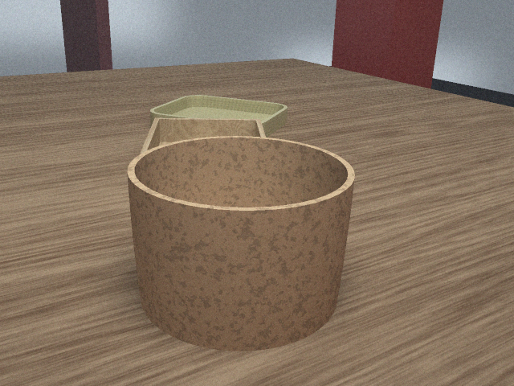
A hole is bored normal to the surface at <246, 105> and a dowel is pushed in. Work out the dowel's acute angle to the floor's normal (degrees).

90

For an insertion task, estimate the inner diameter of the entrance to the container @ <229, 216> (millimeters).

104

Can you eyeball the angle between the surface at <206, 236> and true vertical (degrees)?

1

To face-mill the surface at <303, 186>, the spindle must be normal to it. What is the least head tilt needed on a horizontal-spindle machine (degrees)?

2

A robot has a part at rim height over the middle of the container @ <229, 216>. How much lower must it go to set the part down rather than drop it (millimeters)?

66

